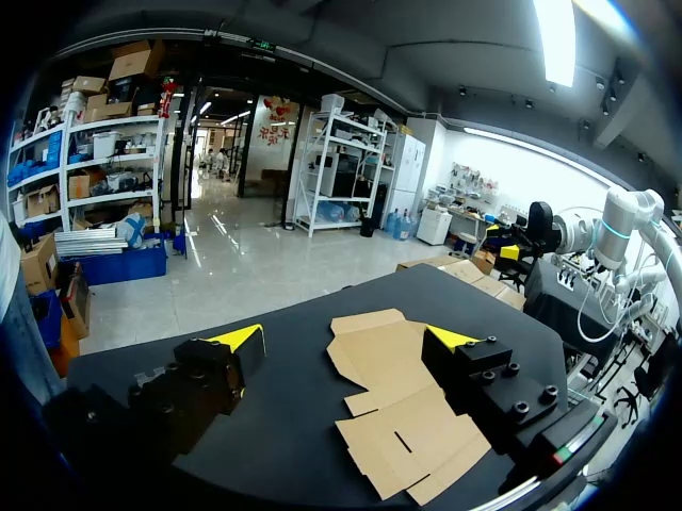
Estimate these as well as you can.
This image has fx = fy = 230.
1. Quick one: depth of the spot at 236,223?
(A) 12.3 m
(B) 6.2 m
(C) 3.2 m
(C)
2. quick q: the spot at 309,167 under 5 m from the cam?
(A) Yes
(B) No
(A)
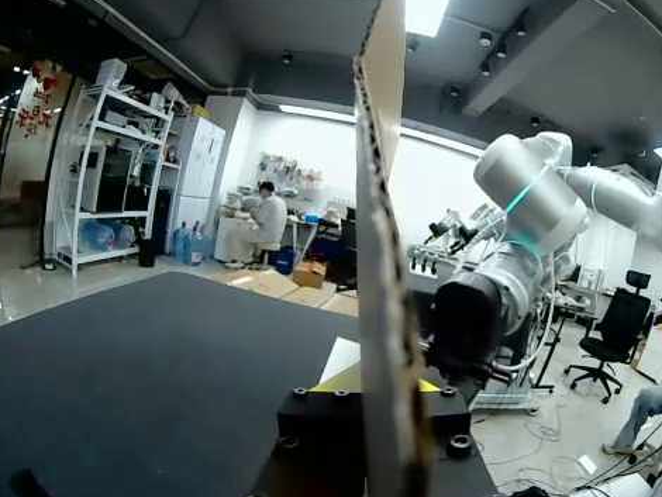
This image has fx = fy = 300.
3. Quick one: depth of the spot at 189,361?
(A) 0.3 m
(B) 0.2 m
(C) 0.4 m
(C)
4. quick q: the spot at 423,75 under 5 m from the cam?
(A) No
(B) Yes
(B)
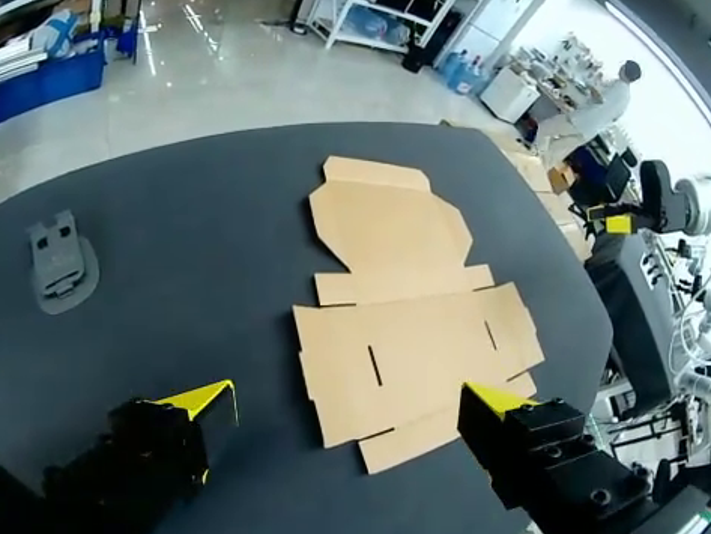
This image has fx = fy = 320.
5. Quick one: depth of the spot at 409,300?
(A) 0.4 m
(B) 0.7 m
(A)
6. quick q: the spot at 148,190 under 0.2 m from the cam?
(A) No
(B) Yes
(A)
